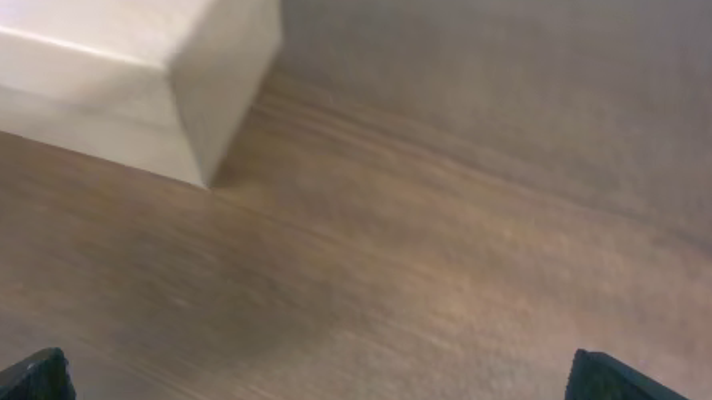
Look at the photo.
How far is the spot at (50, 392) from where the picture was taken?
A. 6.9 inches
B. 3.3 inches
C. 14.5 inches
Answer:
B.
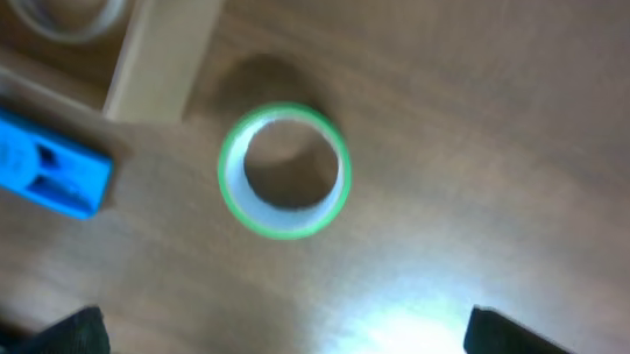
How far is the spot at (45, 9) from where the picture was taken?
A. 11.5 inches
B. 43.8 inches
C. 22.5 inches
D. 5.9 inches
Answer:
A.
